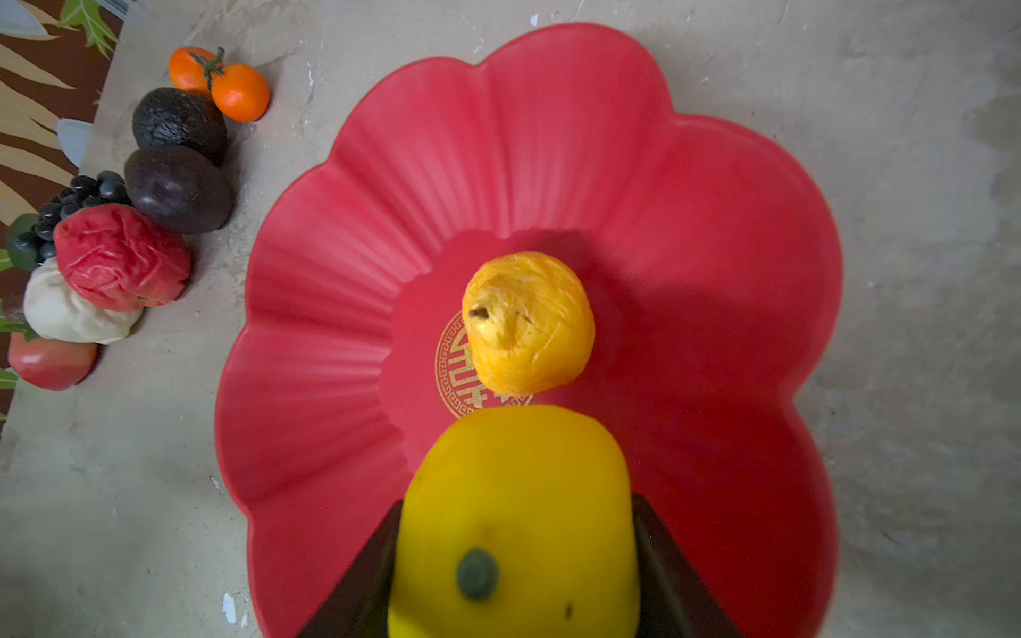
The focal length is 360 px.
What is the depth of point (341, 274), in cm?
20.1
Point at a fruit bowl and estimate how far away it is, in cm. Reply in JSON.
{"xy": [718, 221], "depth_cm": 11.7}
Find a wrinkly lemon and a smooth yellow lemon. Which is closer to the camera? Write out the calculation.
Wrinkly lemon: pixel (528, 325), depth ~ 12.1 cm
Smooth yellow lemon: pixel (519, 498), depth ~ 6.8 cm
Depths: 6.8 < 12.1
Closer: smooth yellow lemon
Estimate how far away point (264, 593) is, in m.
0.148
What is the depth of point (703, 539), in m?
0.108
